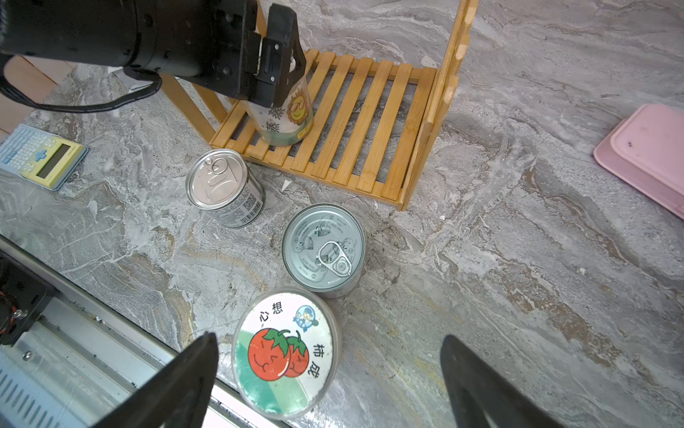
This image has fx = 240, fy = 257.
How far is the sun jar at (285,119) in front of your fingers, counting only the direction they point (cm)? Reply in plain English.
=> The remaining forward travel before the fingers are even with the sun jar at (285,119) is 24.3cm.
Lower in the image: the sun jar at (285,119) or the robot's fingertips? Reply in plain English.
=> In the image, the robot's fingertips appear lower than the sun jar at (285,119).
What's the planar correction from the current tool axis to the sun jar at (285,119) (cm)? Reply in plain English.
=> To line the gripper up with the sun jar at (285,119) in its own frame, it should move 5.5cm to the left and 5.1cm up.
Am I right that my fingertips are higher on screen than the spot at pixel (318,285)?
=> No.
